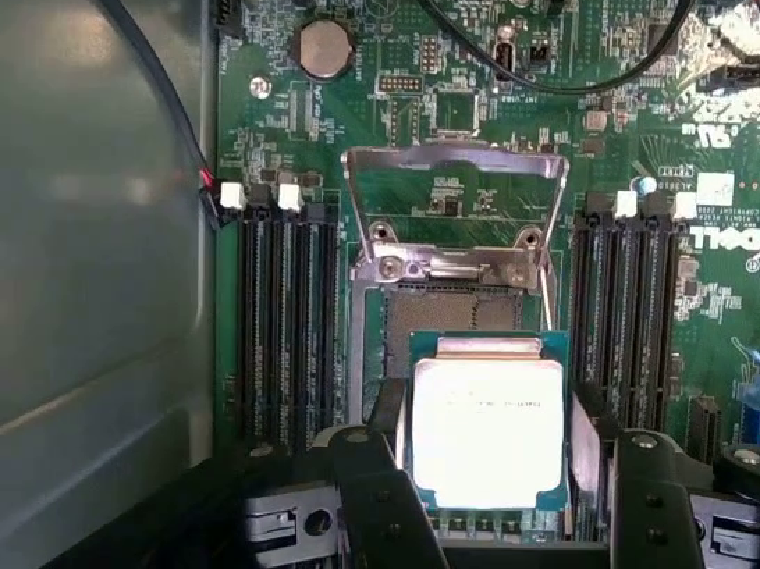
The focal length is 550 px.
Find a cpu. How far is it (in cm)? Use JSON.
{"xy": [487, 427], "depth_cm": 14.0}
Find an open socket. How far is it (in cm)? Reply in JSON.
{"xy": [460, 308], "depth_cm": 20.2}
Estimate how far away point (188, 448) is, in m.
0.206
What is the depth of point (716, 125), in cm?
20.0
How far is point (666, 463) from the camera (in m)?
0.094
